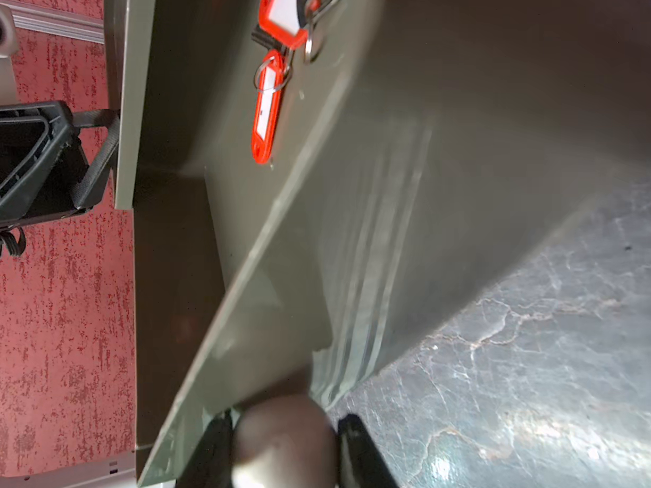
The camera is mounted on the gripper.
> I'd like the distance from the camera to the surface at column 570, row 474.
223 millimeters.
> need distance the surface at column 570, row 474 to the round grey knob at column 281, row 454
About 216 millimeters, straight-line.
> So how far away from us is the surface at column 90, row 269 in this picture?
Maybe 685 millimeters.
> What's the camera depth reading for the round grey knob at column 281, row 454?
Its depth is about 82 millimeters.
